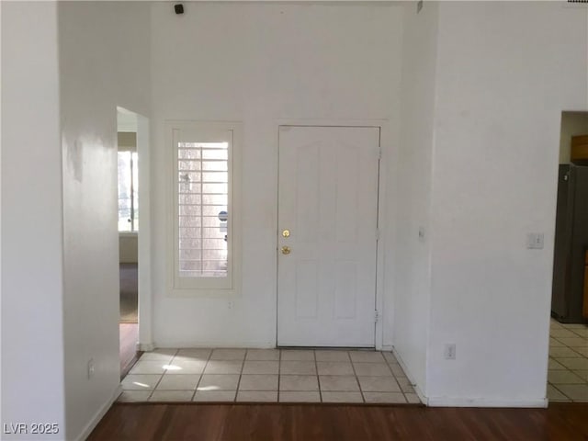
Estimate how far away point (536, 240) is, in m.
3.00
